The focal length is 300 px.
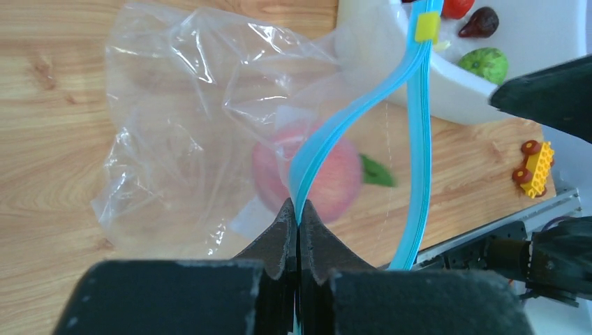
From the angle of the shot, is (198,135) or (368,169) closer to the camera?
(198,135)

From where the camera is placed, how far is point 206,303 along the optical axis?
0.032 metres

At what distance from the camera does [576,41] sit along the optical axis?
41.6 centimetres

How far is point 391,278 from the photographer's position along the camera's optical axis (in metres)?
0.034

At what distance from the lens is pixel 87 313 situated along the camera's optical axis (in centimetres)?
3.1

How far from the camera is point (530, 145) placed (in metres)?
0.558

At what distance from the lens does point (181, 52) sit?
327mm

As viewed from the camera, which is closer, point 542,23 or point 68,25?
point 68,25

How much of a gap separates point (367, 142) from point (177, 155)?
24.6 centimetres

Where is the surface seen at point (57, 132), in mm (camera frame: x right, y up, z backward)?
(-227, 35, -277)

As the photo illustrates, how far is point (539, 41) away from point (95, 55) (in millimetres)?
598

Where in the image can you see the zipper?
(355, 105)

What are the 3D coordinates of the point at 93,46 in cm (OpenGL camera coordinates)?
(-20.6, 12.3, -29.6)

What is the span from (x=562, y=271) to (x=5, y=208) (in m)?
0.598

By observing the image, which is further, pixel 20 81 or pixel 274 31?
pixel 274 31

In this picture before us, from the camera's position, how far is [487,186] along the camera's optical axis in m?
0.514

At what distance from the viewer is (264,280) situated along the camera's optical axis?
0.038m

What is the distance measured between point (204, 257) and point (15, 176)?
0.596ft
